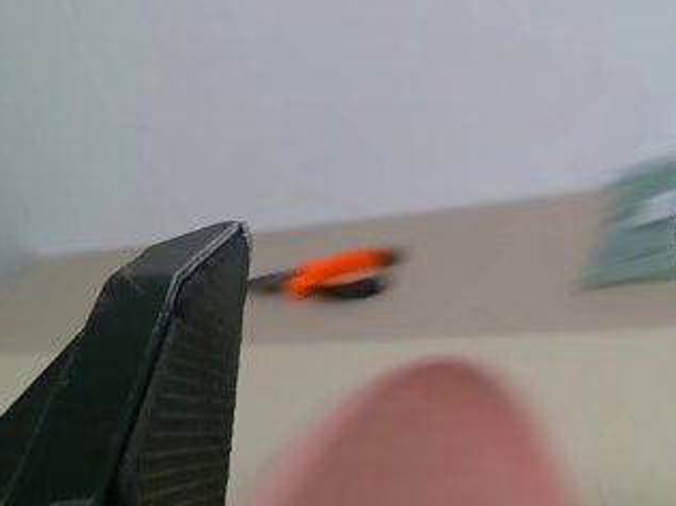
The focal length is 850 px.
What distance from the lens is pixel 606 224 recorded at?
609mm

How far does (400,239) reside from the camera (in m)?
0.745

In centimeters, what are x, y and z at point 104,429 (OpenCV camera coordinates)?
(-1.7, 1.3, 6.3)

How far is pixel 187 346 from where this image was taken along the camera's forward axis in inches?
2.96

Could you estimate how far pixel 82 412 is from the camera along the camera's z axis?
65 mm

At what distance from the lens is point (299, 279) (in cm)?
70.9

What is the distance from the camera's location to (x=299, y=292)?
27.97 inches

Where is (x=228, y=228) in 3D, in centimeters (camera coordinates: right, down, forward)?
(-1.2, -0.3, 9.6)

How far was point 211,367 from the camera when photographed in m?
0.083

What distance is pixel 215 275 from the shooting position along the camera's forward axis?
8.5cm

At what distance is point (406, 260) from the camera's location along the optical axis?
0.701 meters
